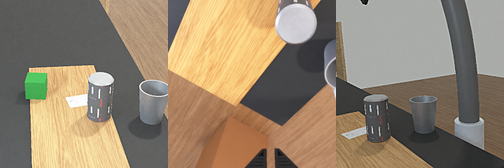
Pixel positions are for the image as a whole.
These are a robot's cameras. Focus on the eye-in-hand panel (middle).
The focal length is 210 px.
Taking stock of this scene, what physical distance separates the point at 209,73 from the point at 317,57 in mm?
276

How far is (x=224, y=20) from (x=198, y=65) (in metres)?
0.142

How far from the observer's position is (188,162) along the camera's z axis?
224.9cm

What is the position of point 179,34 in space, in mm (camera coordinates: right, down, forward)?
(-169, -114, 511)

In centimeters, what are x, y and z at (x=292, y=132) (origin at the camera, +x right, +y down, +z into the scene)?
(35.2, 41.9, 179.1)

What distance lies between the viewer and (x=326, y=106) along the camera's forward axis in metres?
1.585

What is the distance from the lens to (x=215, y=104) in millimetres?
1735

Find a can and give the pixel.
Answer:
(295,18)

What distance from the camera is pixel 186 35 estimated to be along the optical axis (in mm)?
509

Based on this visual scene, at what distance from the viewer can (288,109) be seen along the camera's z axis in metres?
0.594

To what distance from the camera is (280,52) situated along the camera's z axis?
50.0 cm

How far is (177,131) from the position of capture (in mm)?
1985

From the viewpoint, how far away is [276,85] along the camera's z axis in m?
0.555

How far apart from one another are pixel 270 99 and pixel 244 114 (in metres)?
1.194
